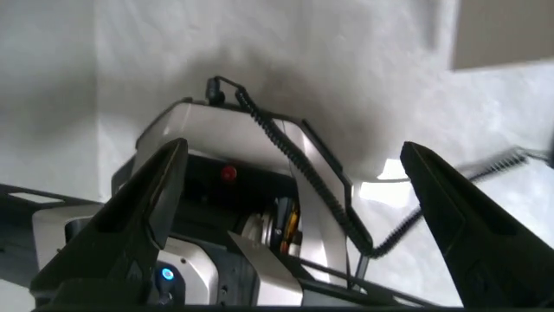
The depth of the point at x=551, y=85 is 58.5 cm.
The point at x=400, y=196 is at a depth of 73.8 cm.
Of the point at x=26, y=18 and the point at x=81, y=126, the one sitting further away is the point at x=81, y=126.
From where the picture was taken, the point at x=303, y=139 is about 49.5 cm away.
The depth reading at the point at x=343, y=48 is 65.4 cm.
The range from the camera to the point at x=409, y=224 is 71.5 cm.
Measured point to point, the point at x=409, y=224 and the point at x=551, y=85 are 42.2 cm apart.
